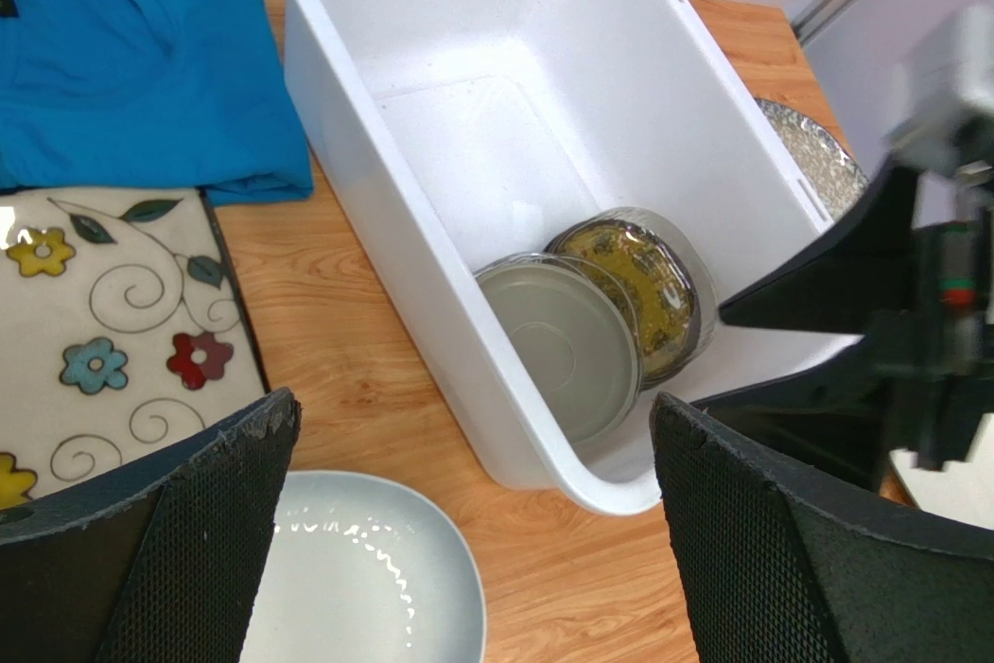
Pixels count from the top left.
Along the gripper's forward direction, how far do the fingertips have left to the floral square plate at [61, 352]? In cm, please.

14.1 centimetres.

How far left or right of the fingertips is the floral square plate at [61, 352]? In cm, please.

25.0 centimetres left.

